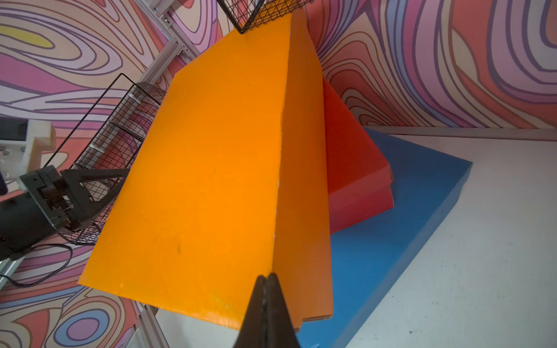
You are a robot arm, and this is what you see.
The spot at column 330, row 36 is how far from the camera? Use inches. The camera is separated from the spot at column 330, row 36 by 15.6 inches.
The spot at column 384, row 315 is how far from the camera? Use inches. The camera is separated from the spot at column 384, row 315 by 13.0 inches.
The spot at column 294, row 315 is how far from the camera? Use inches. The camera is separated from the spot at column 294, row 315 by 4.2 inches.
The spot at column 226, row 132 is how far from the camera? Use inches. The camera is separated from the spot at column 226, row 132 by 6.8 inches.
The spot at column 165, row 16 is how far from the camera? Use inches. The camera is separated from the spot at column 165, row 16 by 22.0 inches.
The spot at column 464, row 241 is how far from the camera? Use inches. The camera is separated from the spot at column 464, row 241 by 12.8 inches.
